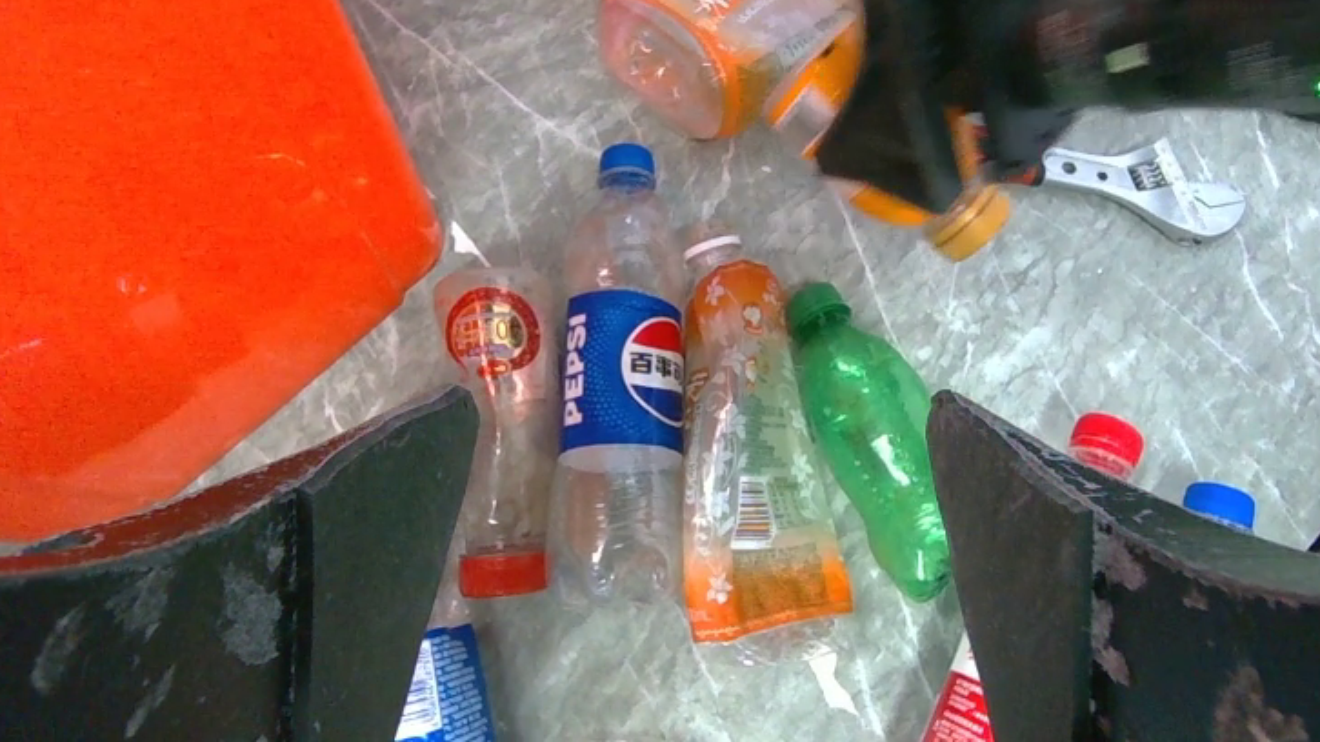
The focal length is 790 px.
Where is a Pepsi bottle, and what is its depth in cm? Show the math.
Location: (617, 495)
Edges: (562, 372), (681, 377)
Size in pixels = sqrt((681 - 562)**2 + (377 - 372)**2) = 119 px
Real size ~ 5.6 cm
Depth = focal length * real size / size in pixels = 790 * 5.6 / 119 = 37.2 cm
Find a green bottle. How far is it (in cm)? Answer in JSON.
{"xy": [864, 388], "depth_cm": 36.7}
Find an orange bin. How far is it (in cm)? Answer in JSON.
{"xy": [200, 228], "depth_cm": 27.8}
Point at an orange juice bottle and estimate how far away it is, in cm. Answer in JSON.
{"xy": [735, 0], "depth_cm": 45.6}
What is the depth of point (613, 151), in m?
0.423
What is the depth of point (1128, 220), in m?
0.470
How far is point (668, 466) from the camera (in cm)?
35.2
